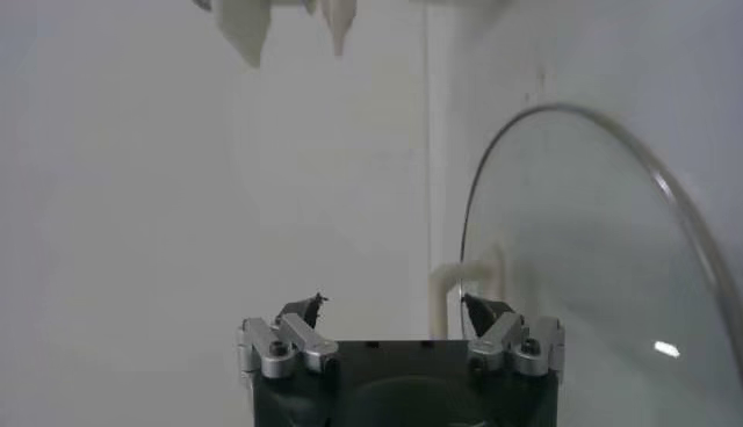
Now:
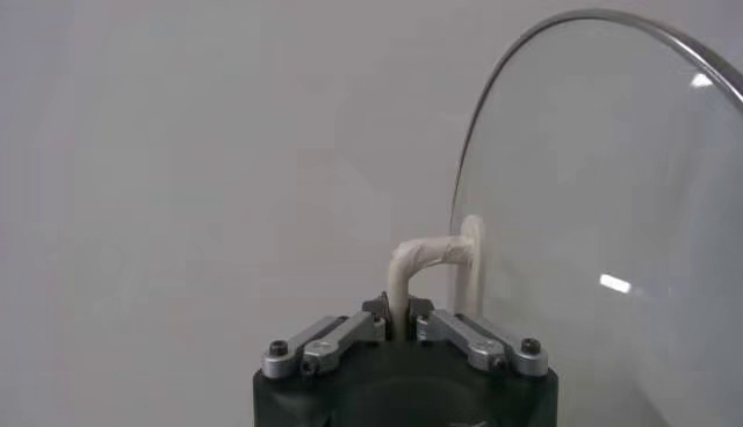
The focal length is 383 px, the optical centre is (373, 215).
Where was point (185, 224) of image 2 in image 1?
out of view
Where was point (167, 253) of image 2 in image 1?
out of view
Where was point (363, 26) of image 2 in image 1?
[104, 101]
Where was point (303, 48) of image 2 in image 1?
[43, 126]
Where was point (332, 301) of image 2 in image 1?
[125, 370]
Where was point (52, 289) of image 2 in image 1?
out of view
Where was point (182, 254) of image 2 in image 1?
out of view
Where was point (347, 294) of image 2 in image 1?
[140, 359]
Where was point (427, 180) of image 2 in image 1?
[196, 234]
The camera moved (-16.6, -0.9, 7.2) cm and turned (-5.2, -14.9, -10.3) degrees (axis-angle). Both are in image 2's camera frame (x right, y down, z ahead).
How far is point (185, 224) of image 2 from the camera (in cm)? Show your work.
Match in image 1: out of view, so can't triangulate
Depth by eye ≈ 55.5 cm
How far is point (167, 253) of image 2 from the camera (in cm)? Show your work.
Match in image 1: out of view, so can't triangulate
Depth by eye ≈ 56.7 cm
